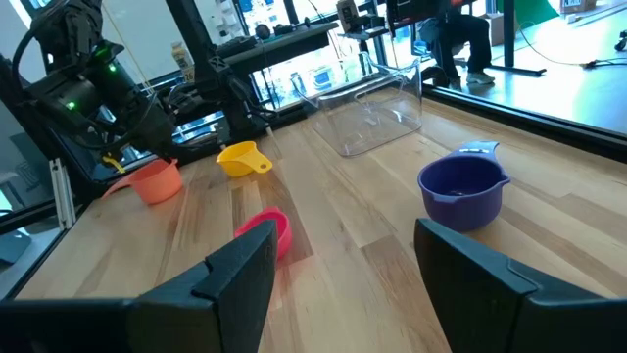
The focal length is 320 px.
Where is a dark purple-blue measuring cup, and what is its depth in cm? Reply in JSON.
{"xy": [462, 180], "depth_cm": 33.4}
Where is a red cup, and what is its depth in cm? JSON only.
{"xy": [155, 180], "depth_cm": 56.2}
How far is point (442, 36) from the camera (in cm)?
270.5
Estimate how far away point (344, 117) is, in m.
0.47
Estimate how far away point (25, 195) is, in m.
1.61
